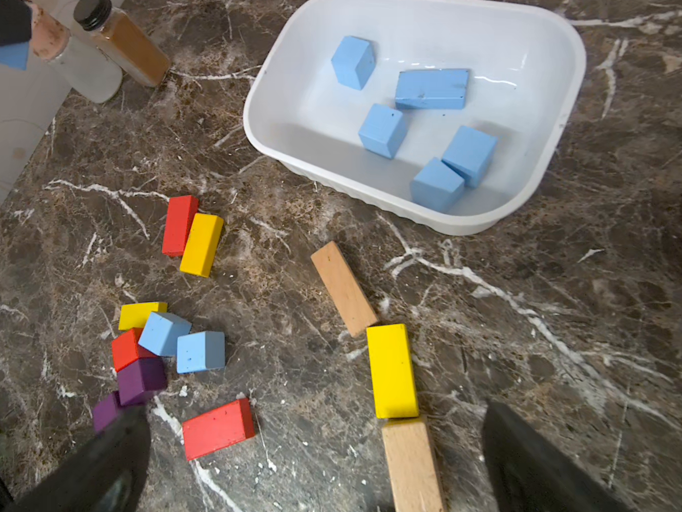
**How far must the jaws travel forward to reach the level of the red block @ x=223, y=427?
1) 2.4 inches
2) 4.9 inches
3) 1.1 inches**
2) 4.9 inches

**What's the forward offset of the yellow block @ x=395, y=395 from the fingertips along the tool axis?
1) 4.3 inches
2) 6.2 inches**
1) 4.3 inches

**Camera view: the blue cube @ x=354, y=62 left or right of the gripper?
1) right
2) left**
1) right

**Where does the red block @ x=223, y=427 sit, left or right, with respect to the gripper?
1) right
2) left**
2) left

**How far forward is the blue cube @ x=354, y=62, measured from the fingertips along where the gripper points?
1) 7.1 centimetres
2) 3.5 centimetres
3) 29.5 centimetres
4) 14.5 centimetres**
3) 29.5 centimetres

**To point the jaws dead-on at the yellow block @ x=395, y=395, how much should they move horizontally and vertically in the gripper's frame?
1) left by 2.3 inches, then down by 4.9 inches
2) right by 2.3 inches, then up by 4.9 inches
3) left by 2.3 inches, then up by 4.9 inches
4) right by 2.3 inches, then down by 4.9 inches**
4) right by 2.3 inches, then down by 4.9 inches

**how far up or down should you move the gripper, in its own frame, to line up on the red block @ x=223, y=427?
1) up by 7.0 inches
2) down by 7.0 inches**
2) down by 7.0 inches

